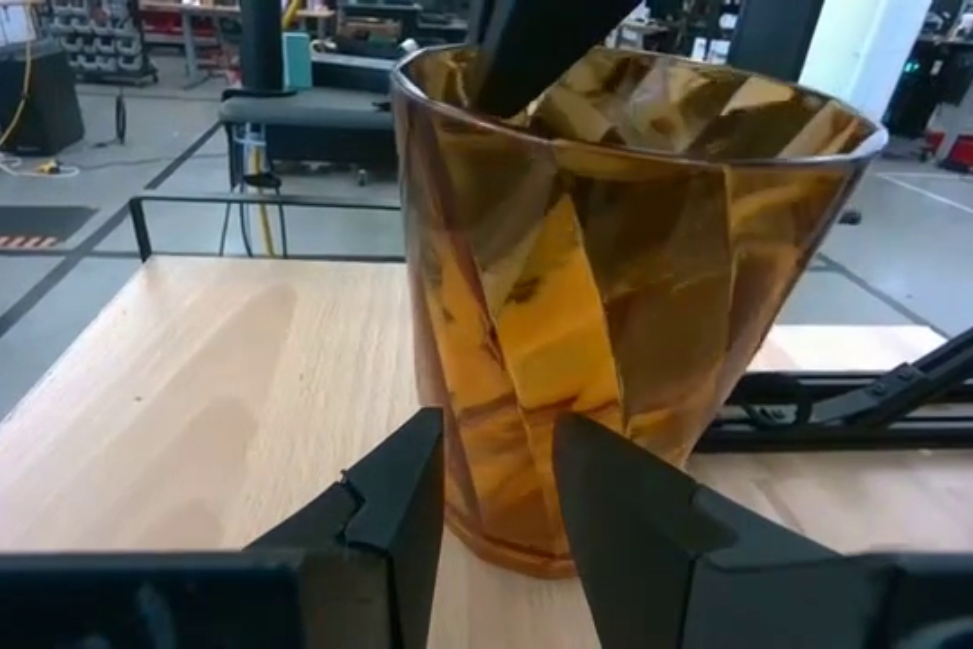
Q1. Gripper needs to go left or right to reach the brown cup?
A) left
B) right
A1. B

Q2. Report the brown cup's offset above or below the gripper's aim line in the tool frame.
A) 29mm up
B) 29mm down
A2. A

